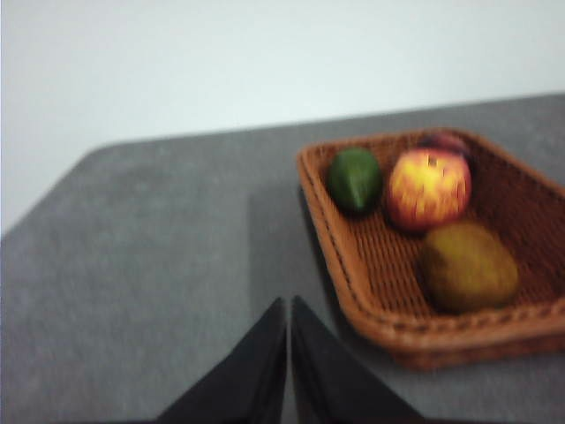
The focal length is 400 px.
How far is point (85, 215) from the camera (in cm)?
47.5
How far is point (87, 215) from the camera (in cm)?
47.4
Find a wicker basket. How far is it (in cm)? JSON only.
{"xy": [369, 258], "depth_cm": 33.9}
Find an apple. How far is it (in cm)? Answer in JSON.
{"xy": [428, 190], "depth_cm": 32.2}
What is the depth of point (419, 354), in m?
0.225
